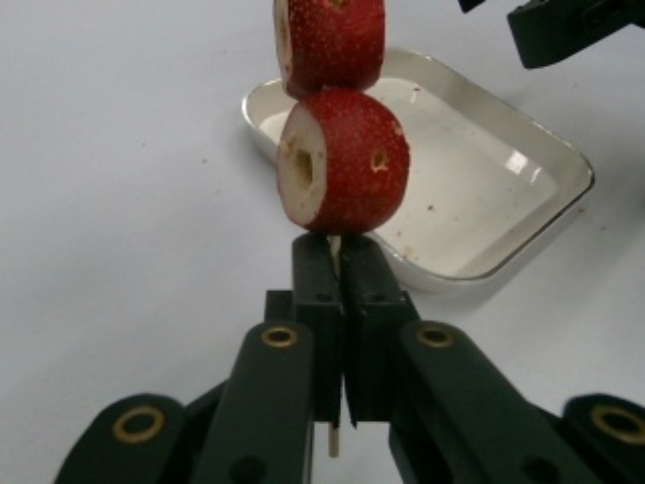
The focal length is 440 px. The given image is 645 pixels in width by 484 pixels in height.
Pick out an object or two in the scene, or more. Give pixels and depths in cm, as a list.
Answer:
- thin wooden skewer (333, 247): 9.2 cm

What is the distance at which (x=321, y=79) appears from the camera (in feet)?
0.297

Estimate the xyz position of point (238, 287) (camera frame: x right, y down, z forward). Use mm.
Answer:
(-33, 18, 171)

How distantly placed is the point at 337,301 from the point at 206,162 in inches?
6.17

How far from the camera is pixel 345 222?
86 mm

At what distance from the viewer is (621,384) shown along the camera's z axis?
181 millimetres

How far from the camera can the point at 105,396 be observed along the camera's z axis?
0.442ft

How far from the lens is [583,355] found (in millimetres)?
186

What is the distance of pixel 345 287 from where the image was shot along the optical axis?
0.084m

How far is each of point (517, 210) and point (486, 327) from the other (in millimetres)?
78

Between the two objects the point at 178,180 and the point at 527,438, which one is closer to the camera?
the point at 527,438

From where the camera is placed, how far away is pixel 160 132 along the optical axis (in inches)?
8.69

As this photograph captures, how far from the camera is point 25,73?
23.0 cm

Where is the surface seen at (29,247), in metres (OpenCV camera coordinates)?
(-0.115, 0.002, 0.162)

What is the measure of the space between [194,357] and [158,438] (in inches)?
3.98

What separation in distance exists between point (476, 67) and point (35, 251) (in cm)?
32.2

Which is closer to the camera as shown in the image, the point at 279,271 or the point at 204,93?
the point at 279,271

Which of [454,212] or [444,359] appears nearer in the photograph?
[444,359]
